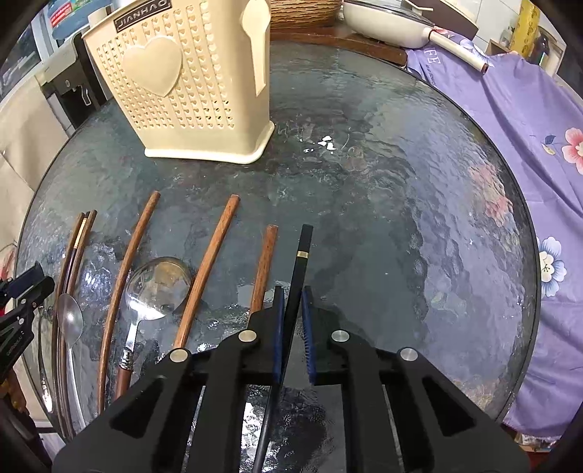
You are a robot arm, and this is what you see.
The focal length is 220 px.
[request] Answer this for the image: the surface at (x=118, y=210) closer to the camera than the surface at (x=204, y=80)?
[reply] No
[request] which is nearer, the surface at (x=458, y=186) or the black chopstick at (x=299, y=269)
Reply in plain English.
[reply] The black chopstick at (x=299, y=269) is nearer the lens.
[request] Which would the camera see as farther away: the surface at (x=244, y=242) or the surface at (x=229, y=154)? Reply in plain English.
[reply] The surface at (x=229, y=154).
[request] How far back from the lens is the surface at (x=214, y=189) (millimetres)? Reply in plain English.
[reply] It's roughly 169 mm from the lens.
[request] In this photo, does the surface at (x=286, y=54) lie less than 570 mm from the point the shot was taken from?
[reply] Yes
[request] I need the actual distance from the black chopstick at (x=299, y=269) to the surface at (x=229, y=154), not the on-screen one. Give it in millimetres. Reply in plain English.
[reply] Roughly 114 mm.
